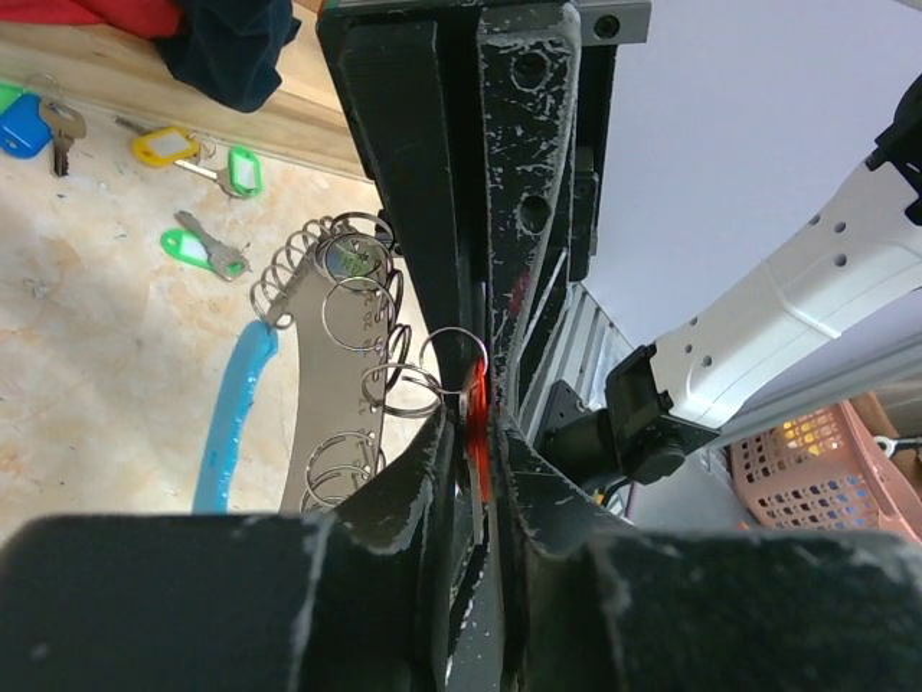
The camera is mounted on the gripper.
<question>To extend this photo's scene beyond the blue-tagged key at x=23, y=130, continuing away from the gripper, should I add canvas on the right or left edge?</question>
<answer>Left.</answer>
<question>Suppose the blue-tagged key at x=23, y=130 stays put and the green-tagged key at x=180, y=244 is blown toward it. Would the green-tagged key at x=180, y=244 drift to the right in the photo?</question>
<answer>No.</answer>
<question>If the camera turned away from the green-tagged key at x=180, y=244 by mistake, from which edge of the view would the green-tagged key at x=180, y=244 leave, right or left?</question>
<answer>Left.</answer>
